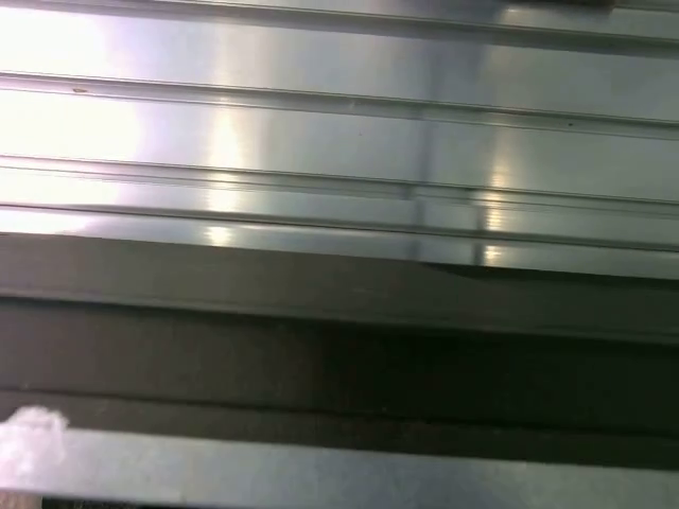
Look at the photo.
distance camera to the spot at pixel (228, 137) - 0.211 metres
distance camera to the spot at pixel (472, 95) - 0.213 metres
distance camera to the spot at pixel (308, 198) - 0.216 metres
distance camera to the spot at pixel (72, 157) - 0.208 metres
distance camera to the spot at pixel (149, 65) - 0.205 metres
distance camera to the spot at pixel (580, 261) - 0.226 metres
